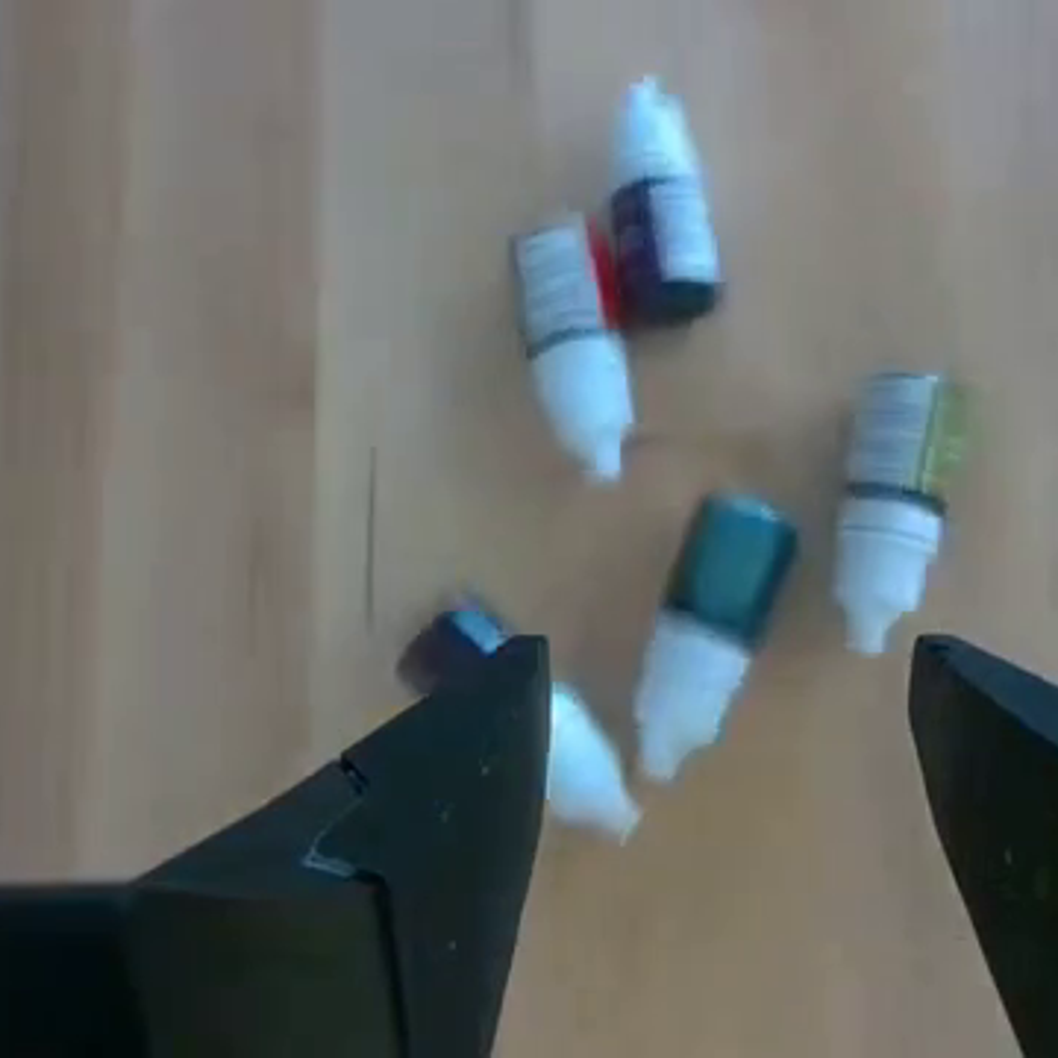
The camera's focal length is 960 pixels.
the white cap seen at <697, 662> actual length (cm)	2.6
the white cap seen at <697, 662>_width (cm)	1.5
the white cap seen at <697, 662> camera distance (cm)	15.7
